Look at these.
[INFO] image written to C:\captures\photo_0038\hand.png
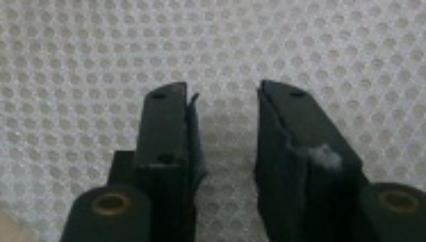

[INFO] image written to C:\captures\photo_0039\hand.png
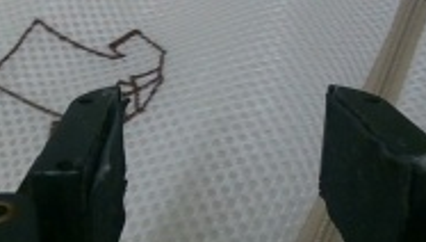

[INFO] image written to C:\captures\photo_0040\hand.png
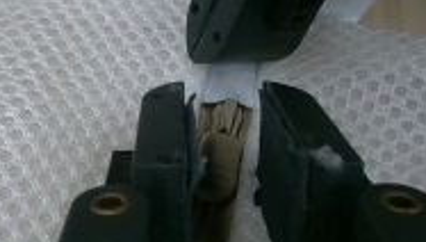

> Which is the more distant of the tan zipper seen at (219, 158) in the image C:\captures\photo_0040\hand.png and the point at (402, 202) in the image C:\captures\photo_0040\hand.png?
the tan zipper seen at (219, 158) in the image C:\captures\photo_0040\hand.png
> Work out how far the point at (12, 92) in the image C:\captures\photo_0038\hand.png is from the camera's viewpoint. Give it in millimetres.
about 128 millimetres
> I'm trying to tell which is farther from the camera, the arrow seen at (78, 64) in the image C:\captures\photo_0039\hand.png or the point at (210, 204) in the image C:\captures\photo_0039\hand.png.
the arrow seen at (78, 64) in the image C:\captures\photo_0039\hand.png
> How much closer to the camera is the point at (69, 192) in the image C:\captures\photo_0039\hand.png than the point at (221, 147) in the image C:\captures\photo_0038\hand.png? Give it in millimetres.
33 millimetres
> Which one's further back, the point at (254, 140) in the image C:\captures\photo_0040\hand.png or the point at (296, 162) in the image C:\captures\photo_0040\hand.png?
the point at (254, 140) in the image C:\captures\photo_0040\hand.png
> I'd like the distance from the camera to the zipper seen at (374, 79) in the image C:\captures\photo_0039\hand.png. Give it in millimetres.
about 192 millimetres
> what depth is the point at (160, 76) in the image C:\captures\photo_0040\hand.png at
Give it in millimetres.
about 123 millimetres
